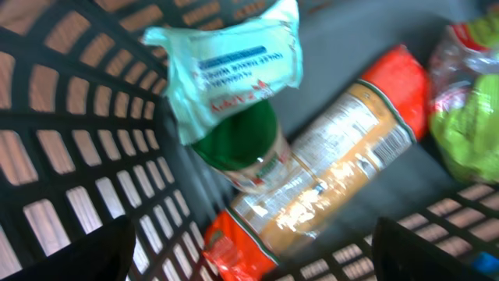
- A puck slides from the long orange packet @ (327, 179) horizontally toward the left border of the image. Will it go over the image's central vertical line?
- yes
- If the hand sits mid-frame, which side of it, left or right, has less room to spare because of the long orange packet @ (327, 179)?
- right
